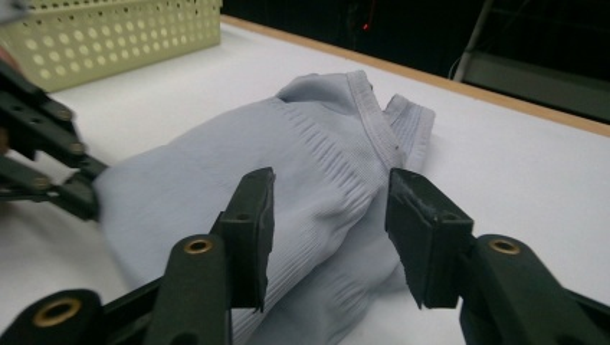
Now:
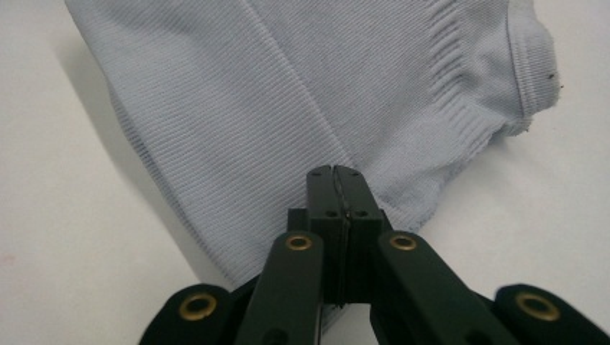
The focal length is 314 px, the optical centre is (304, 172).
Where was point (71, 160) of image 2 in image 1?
[39, 274]
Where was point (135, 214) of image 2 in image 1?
hidden
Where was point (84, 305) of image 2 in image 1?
out of view
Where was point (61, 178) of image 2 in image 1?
[33, 287]
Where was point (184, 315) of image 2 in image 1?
on the gripper
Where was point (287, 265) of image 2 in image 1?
on the gripper
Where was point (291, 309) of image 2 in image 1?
on the gripper
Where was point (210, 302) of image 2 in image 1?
on the gripper
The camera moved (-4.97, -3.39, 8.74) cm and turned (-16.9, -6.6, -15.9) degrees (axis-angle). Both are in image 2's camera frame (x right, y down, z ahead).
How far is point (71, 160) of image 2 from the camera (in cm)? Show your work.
In image 1: (39, 274)
Lens distortion: small
Without the rotation = (39, 274) rotated by (16.9, 6.6, 15.9) degrees = (96, 112)
Disparity in y = 112 - 160 = -48 px
Pixels from centre = 112 - 172 = -60 px
Depth = (focal length × move down - pixels from centre × move ahead) / disparity = (314 × (-3.39) - (-60) × 8.74) / (-48) = (-1064.46 - (-524.4)) / (-48) = -540.06 / (-48) = 11.3 cm
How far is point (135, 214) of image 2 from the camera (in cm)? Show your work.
In image 1: hidden, so can't triangulate
Depth ≈ 10.7 cm
